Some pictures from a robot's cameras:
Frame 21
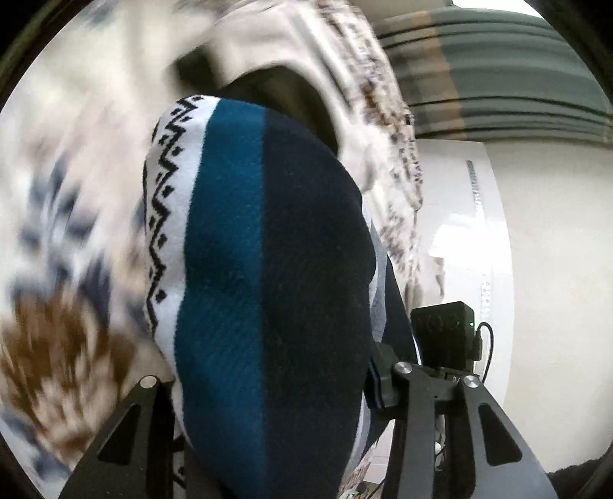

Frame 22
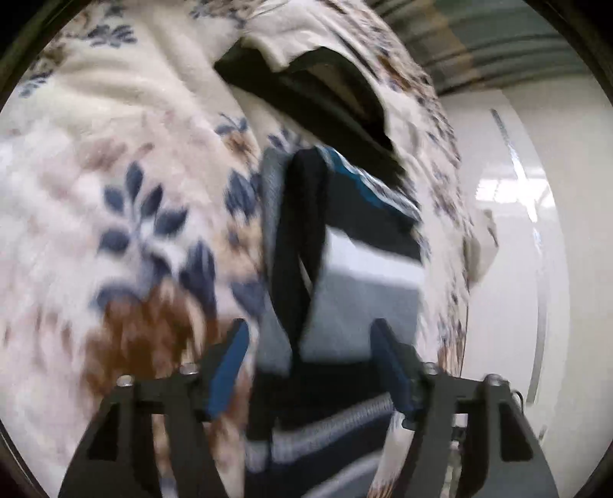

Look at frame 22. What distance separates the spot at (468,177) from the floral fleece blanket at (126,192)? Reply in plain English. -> distance from the spot at (468,177) to the floral fleece blanket at (126,192) is roughly 1139mm
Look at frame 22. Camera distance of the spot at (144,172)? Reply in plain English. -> The distance from the camera to the spot at (144,172) comes out to 127mm.
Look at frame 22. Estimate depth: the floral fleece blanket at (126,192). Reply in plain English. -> The camera sees the floral fleece blanket at (126,192) at a depth of 119mm.
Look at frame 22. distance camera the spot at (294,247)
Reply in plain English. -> Relative to the camera, the spot at (294,247) sits at a depth of 195mm.
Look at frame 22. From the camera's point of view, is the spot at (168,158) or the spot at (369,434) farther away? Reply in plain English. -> Between the spot at (369,434) and the spot at (168,158), the object deeper in the scene is the spot at (369,434).
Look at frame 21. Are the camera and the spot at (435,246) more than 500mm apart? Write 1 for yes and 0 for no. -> 1
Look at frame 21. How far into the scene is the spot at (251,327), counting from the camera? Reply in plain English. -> The image puts the spot at (251,327) at a depth of 57mm.
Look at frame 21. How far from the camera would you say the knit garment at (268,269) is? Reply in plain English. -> The z-distance from the camera to the knit garment at (268,269) is 60mm.
